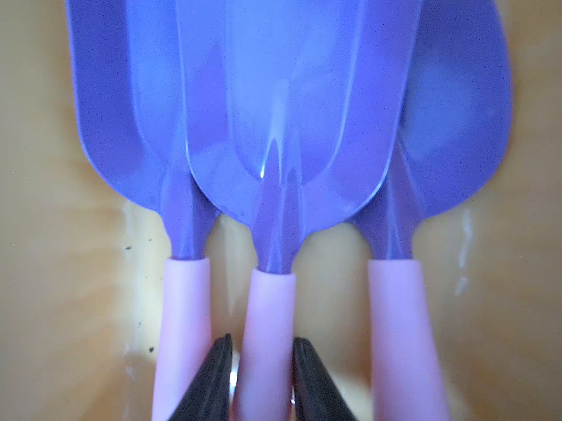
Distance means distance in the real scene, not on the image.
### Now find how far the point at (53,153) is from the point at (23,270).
3.5 cm

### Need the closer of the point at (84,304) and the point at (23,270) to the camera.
The point at (23,270)

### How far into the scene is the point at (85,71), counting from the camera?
7.3 cm

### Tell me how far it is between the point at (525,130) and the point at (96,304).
16.3 cm

